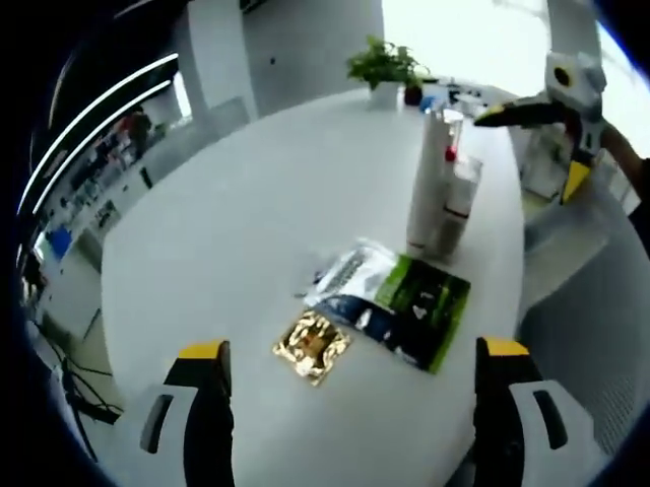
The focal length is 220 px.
- the pale printed sachet at pixel (x=350, y=274) range from camera (inches): 10.0
- range to the gold foil packet at pixel (x=313, y=346) (inches): 7.9
- the potted green plant at pixel (x=384, y=69) camera range (inches): 26.3
- nearer item, point (x=202, y=194) vs point (x=235, y=126): point (x=202, y=194)
- which nearer point (x=177, y=342) vs point (x=433, y=384): point (x=433, y=384)
- d(the potted green plant at pixel (x=384, y=69), the gold foil packet at pixel (x=313, y=346)) (inches): 39.5
- point (x=221, y=213) to point (x=417, y=225) depth separation (inches): 6.5
- depth reading for point (x=188, y=226) (inches): 14.4
